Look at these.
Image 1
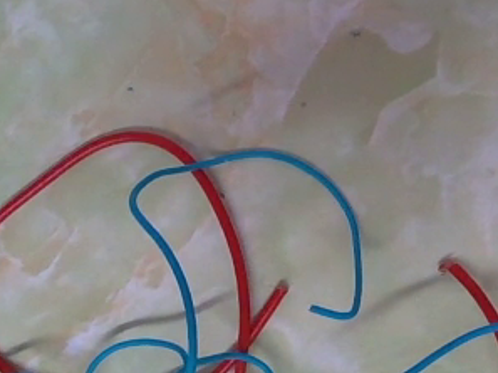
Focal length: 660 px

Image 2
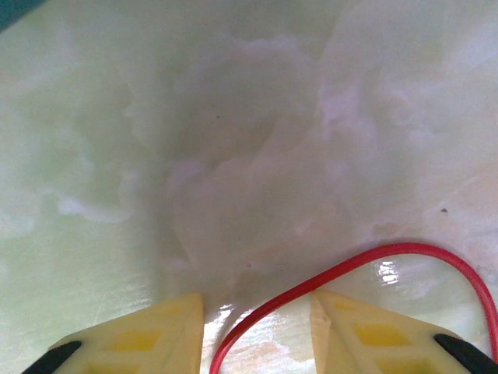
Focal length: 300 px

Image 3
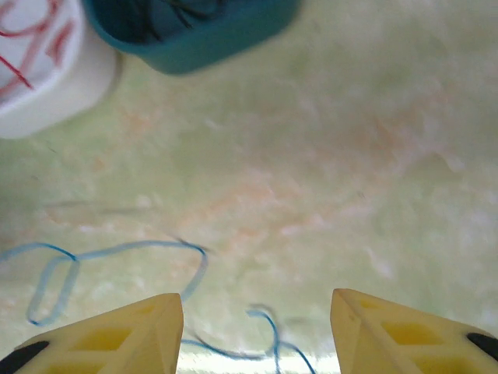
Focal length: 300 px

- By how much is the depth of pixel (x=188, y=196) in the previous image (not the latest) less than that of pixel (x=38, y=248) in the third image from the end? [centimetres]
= 12
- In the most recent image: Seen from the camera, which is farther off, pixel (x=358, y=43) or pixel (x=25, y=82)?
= pixel (x=25, y=82)
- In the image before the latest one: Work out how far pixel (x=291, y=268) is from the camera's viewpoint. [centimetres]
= 9
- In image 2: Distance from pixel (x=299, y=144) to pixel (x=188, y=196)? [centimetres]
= 3
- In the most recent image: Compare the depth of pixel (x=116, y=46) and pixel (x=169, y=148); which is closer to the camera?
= pixel (x=116, y=46)
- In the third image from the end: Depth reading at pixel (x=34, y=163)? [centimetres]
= 21
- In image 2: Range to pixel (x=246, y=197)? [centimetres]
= 9
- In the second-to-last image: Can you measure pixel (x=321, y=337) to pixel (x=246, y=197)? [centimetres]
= 4
